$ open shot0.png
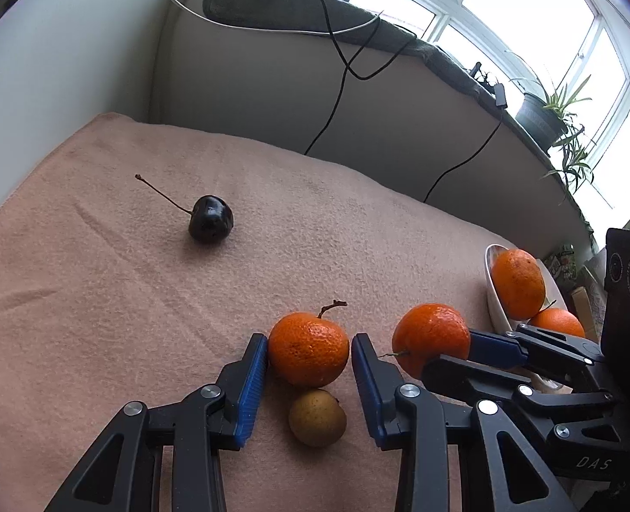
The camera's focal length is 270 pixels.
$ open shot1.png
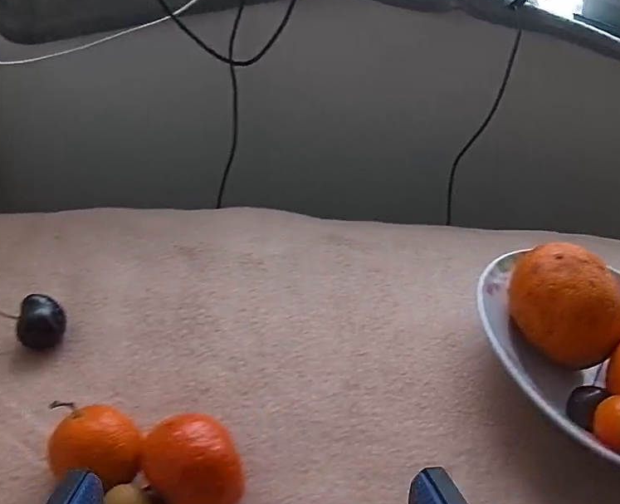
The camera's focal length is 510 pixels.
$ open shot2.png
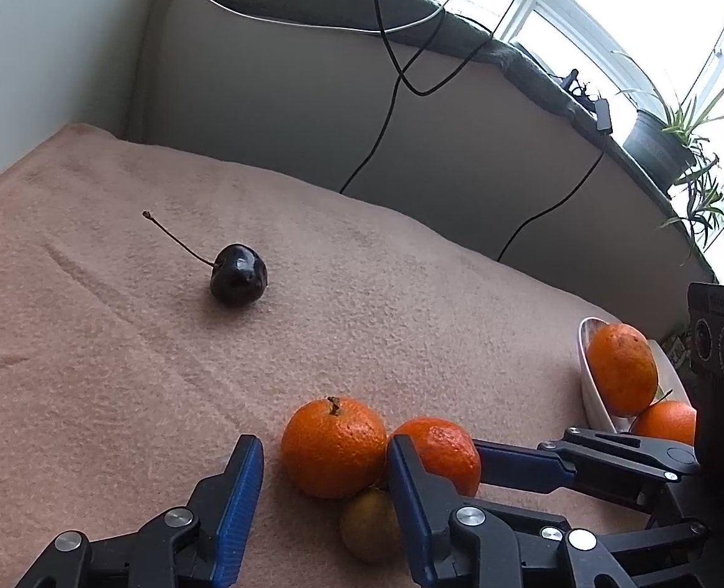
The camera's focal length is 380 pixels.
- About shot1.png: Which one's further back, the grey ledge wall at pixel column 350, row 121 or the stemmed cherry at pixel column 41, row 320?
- The grey ledge wall.
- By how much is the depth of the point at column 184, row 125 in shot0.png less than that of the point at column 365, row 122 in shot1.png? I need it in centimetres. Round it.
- 14 cm.
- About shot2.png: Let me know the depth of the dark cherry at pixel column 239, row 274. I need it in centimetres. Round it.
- Approx. 16 cm.
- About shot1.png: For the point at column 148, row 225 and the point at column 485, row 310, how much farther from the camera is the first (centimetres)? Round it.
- Approx. 8 cm.
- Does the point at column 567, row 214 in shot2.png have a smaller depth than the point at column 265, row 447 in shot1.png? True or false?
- False.
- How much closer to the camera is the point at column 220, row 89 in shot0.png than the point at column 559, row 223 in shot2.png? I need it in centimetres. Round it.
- 18 cm.
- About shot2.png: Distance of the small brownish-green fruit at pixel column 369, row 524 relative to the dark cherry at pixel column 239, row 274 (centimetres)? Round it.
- Approx. 11 cm.
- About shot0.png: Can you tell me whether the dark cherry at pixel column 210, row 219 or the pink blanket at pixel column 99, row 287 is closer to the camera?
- The pink blanket.
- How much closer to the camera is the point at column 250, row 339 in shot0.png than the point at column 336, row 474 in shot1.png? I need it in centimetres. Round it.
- 7 cm.
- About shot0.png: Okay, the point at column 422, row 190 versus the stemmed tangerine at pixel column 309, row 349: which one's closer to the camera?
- The stemmed tangerine at pixel column 309, row 349.
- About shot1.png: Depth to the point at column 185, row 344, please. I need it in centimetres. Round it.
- Approx. 24 cm.
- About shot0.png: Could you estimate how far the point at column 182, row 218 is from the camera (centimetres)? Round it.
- Approx. 15 cm.
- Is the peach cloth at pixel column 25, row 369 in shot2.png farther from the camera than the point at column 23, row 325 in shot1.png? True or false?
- False.
